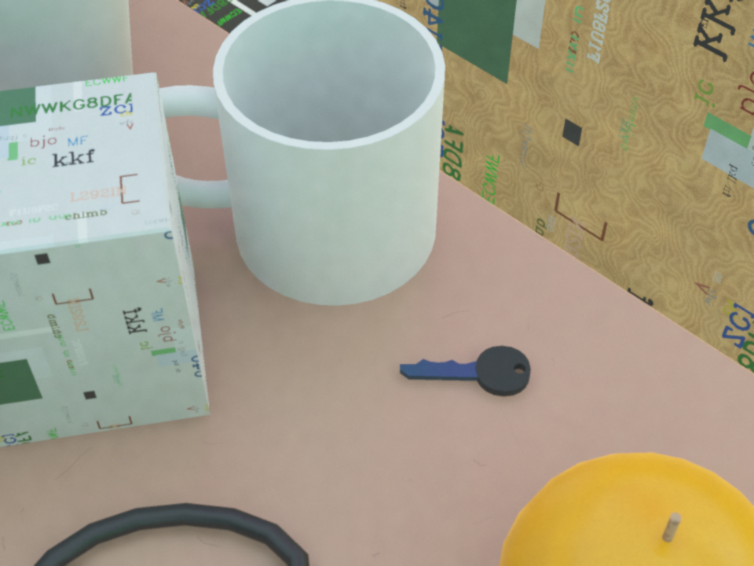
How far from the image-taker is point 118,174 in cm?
32.0

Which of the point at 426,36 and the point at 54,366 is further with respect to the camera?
the point at 426,36

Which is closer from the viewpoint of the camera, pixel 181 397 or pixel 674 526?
pixel 674 526

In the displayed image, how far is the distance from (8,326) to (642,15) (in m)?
0.558

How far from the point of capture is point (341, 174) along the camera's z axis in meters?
0.357

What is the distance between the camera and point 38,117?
33.4 centimetres

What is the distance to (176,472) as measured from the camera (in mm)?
366

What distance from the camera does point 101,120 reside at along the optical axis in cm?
33.4

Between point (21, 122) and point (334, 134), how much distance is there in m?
0.138

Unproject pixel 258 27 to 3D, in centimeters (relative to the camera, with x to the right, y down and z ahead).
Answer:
(-3.9, -8.5, 38.9)

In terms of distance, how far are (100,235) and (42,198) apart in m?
0.022

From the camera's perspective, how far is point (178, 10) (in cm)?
50.9

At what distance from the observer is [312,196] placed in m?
0.365

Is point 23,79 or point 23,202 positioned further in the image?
point 23,79

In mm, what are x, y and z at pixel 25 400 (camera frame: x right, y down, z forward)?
(-107, 36, 355)

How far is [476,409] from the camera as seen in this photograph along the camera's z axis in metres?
0.381

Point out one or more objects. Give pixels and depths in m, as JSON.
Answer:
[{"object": "mug", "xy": [325, 192], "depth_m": 0.363}]

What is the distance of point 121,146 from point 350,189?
0.240 feet
